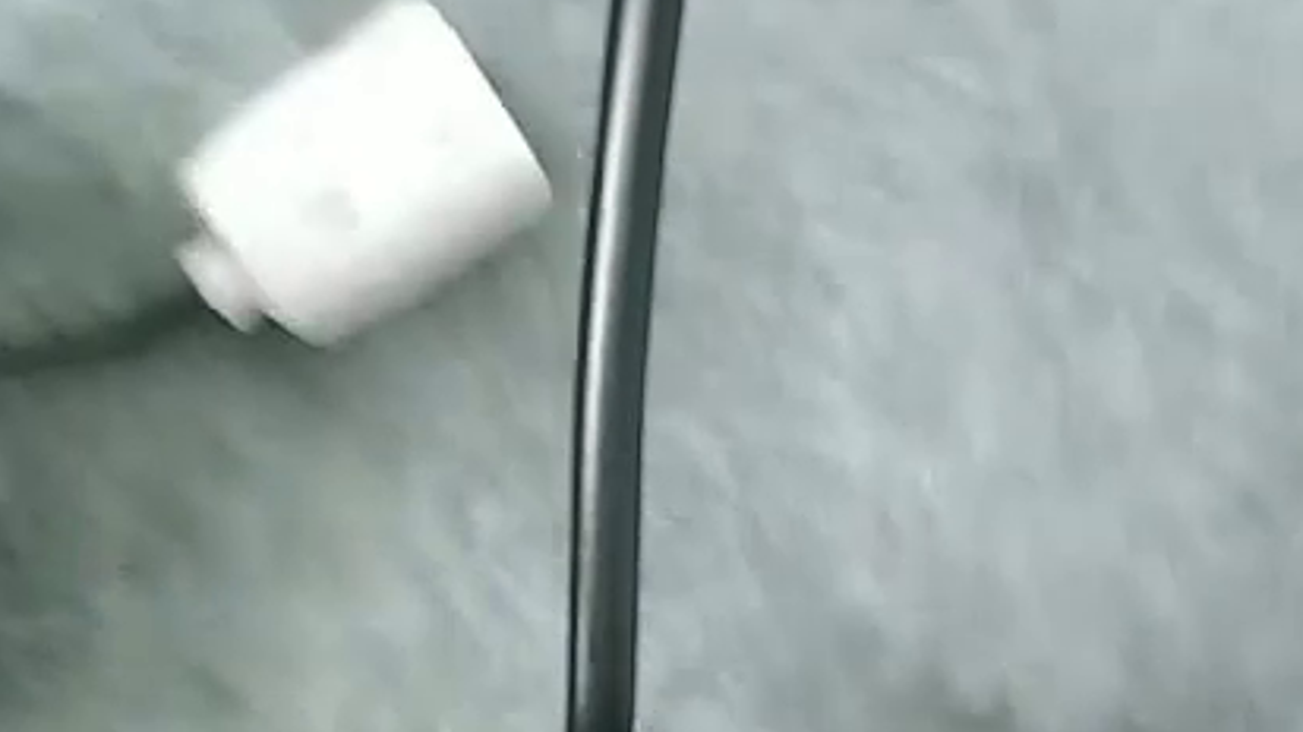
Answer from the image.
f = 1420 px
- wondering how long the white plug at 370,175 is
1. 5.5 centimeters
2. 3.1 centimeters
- 1
